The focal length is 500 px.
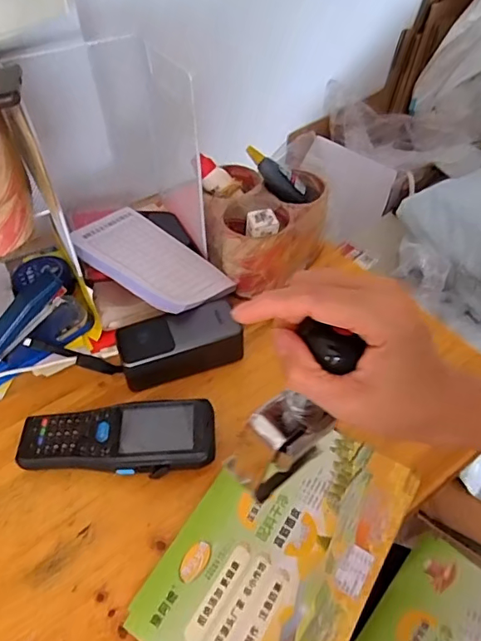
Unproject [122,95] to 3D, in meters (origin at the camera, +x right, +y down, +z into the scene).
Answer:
(-0.166, -0.313, 0.659)

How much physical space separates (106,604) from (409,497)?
25.9 cm

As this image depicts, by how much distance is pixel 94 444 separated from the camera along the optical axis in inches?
17.47

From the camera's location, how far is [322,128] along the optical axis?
4.212ft

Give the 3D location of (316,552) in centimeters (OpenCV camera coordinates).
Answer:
(5.8, 18.3, 41.3)

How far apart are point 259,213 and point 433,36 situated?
1109 millimetres

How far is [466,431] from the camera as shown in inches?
11.10

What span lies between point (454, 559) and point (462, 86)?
127.7 centimetres

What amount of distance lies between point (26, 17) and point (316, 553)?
23.48 inches

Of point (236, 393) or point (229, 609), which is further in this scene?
point (236, 393)

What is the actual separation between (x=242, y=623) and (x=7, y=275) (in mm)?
454

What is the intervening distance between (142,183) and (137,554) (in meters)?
0.548

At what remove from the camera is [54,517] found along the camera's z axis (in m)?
0.435

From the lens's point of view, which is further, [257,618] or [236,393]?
[236,393]

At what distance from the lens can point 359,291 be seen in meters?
0.249

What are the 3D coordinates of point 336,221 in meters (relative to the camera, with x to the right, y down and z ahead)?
(0.234, -0.254, 1.255)

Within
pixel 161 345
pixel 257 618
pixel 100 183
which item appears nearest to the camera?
pixel 257 618

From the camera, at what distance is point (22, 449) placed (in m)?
0.450

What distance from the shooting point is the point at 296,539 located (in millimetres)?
419

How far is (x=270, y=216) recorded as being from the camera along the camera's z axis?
1.774ft

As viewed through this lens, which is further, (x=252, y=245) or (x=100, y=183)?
(x=100, y=183)

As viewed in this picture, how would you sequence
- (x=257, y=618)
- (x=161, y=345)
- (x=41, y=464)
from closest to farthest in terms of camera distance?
(x=257, y=618) → (x=41, y=464) → (x=161, y=345)

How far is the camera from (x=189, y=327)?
52.2 centimetres
